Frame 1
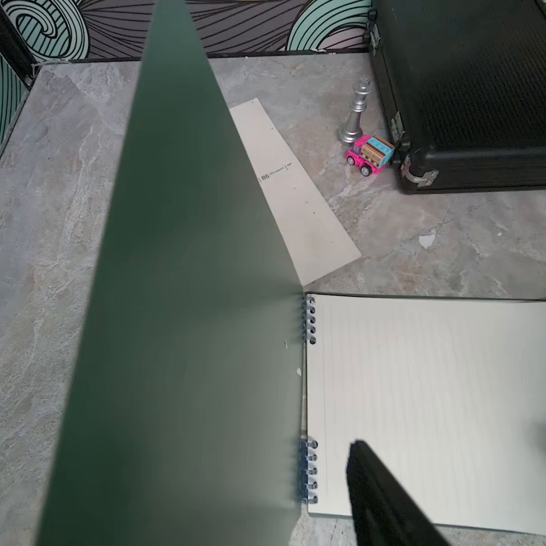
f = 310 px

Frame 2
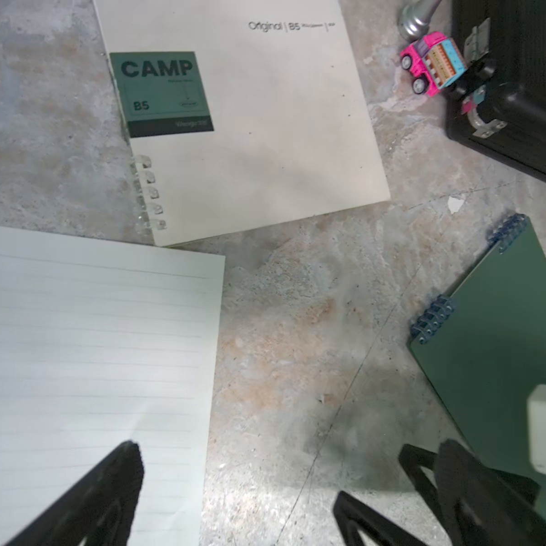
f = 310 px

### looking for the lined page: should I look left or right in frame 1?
Right

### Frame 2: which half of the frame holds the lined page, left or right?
Left

